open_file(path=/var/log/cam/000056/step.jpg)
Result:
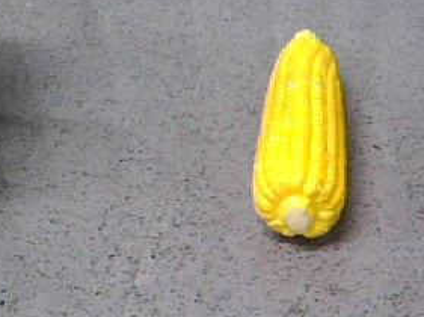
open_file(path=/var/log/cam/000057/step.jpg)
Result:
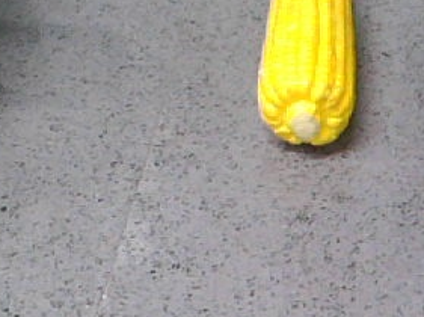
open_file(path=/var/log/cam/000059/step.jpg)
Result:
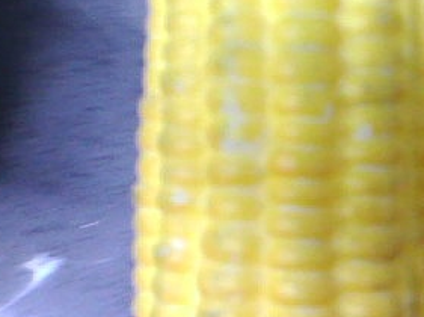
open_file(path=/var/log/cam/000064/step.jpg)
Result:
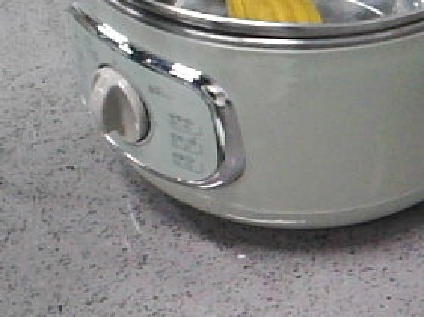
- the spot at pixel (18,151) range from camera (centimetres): 47.4
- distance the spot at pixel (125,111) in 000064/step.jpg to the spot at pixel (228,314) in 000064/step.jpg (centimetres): 11.3
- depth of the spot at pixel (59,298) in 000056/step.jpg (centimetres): 38.0
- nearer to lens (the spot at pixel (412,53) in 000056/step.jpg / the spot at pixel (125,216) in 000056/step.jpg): spot at pixel (125,216) in 000056/step.jpg
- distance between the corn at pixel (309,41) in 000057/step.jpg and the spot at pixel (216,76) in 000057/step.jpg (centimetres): 7.7
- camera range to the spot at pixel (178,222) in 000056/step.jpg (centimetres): 41.3
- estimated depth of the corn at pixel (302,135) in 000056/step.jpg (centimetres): 38.8
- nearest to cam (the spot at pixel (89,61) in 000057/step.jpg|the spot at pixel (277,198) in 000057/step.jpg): spot at pixel (277,198) in 000057/step.jpg
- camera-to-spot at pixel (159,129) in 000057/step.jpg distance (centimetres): 40.4
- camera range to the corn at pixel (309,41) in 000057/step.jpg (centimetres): 37.0
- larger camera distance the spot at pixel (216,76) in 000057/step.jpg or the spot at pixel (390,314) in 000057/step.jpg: spot at pixel (216,76) in 000057/step.jpg
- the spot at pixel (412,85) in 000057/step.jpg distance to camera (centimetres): 41.1
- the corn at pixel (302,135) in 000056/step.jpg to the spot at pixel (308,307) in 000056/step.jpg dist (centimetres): 9.0
